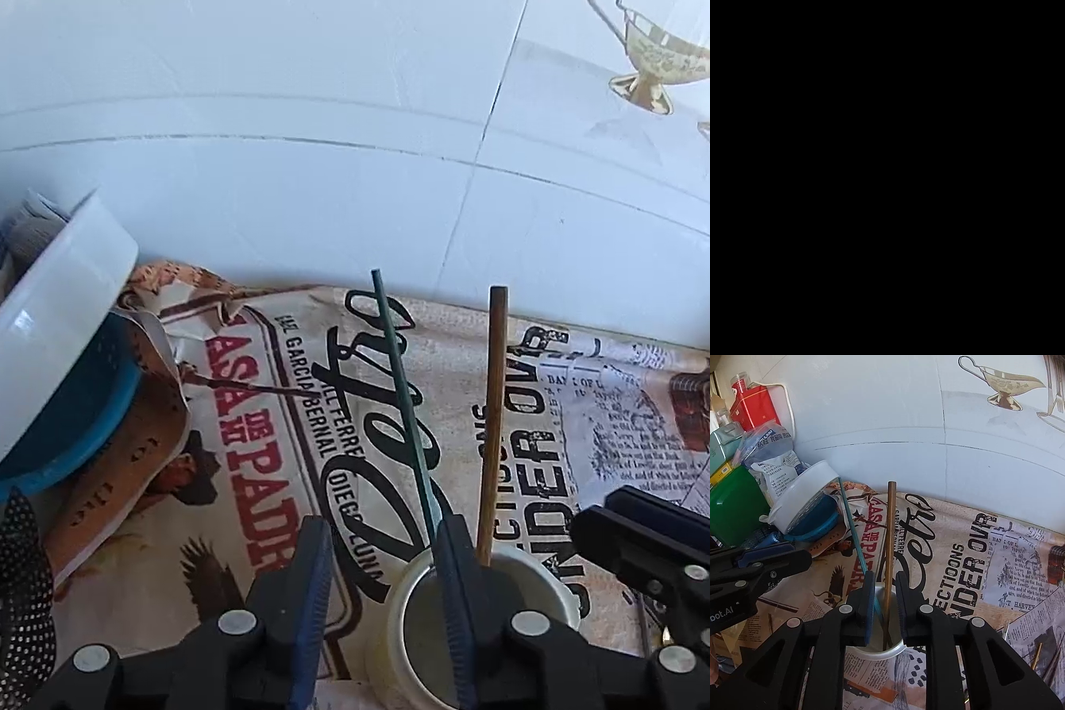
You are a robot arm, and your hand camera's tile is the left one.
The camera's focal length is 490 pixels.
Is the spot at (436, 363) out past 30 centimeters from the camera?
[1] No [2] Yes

2

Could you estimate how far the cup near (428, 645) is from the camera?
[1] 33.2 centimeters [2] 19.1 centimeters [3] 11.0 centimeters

2

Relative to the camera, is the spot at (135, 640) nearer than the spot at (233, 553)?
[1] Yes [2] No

1

